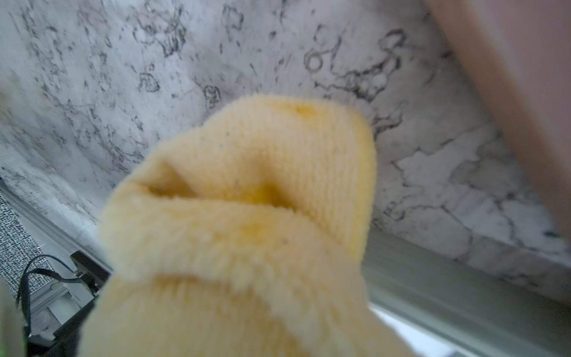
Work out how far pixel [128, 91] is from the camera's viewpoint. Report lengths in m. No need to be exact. 0.11 metres
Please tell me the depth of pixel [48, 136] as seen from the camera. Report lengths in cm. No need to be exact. 18 centimetres
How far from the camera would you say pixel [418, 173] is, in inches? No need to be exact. 3 inches
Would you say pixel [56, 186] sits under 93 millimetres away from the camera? no
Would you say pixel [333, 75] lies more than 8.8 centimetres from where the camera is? no
